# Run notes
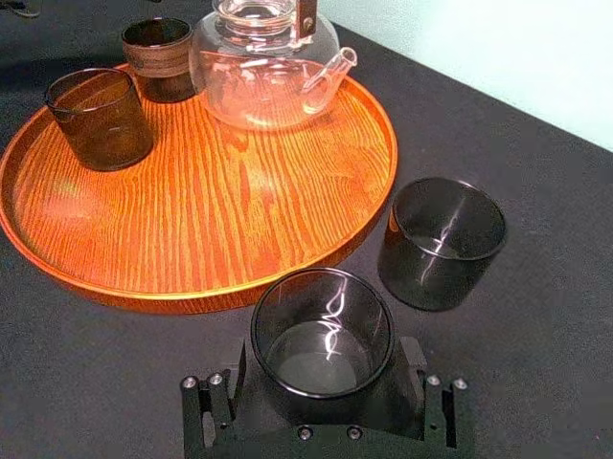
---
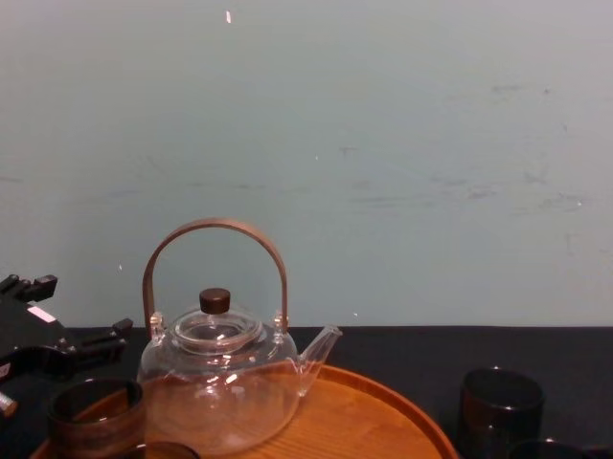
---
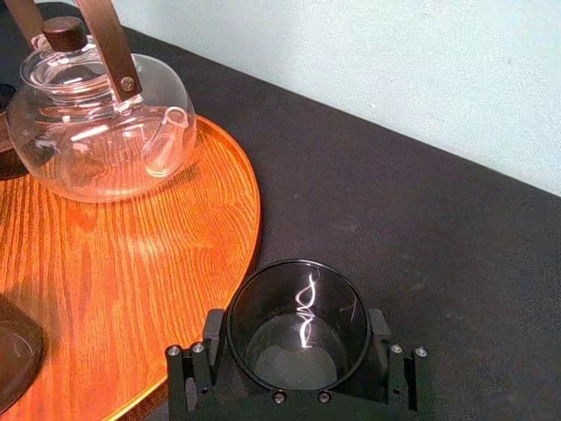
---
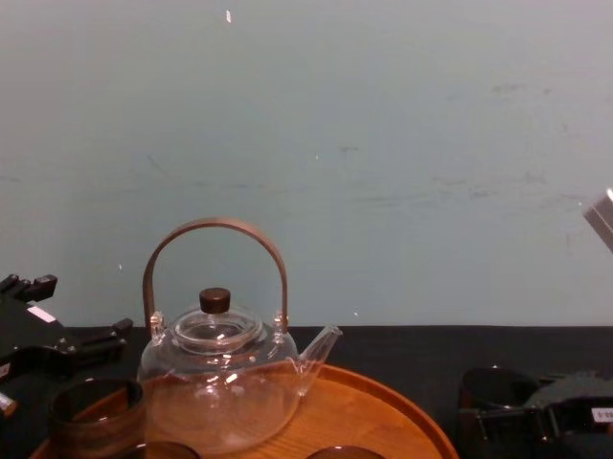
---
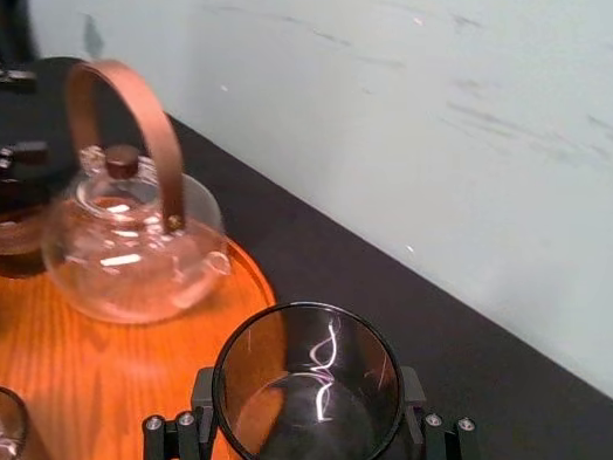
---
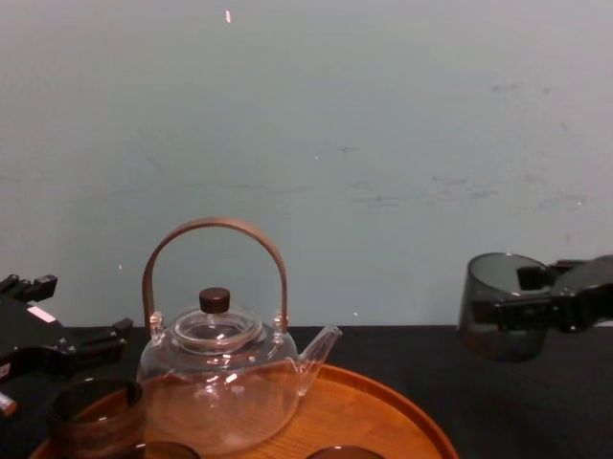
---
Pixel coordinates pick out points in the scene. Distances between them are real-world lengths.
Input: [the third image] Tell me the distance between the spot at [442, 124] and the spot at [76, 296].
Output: 32.5 centimetres
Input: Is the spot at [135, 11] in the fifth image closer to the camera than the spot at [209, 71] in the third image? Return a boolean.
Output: false
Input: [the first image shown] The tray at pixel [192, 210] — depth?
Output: 29.2 centimetres
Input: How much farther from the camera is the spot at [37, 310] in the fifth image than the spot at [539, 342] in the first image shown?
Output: 13.5 centimetres
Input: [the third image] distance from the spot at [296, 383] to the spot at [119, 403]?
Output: 9.7 centimetres
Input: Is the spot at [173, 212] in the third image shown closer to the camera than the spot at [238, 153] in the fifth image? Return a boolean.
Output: true
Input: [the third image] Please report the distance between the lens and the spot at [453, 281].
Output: 23.0 centimetres
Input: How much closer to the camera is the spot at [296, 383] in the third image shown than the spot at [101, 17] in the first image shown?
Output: 35.4 centimetres
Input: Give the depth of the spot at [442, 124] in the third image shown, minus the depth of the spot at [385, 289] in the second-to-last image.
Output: -11.1 centimetres
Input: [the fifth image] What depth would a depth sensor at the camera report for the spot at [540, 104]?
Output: 31.3 centimetres
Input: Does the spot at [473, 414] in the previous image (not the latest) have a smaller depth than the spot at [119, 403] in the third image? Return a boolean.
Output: false
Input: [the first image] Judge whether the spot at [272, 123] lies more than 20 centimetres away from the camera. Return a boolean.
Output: true
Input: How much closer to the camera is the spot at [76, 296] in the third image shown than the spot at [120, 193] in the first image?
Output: 7.2 centimetres
